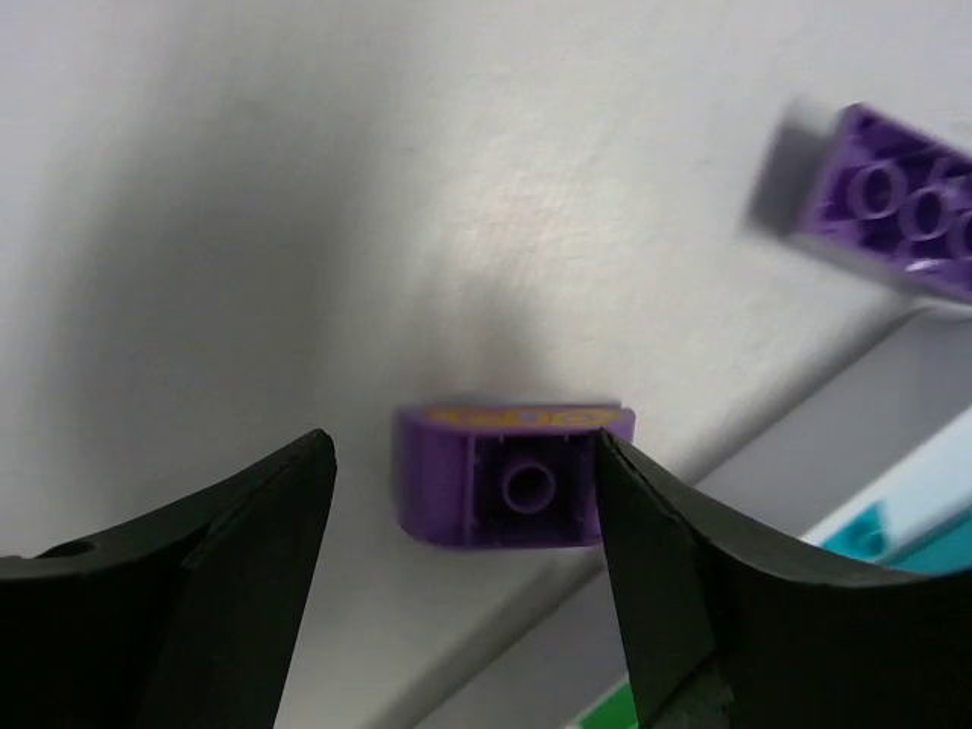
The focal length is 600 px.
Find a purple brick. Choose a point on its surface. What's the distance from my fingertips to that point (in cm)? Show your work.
Where the fingertips would meet: pixel (461, 439), depth ≈ 14.9 cm
Purple brick: pixel (889, 201), depth ≈ 14.6 cm
Ahead = object depth − fingertip depth = 14.6 − 14.9 = -0.3 cm
Right of the fingertips ≈ 10.6 cm
Down from the fingertips ≈ -5.9 cm
Distance = √(ahead² + right² + down²) = √((-0.3)² + 10.6² + (-5.9)²) = 12.1 cm
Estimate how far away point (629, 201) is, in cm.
15.7
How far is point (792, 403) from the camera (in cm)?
17.8
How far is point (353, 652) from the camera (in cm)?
17.3
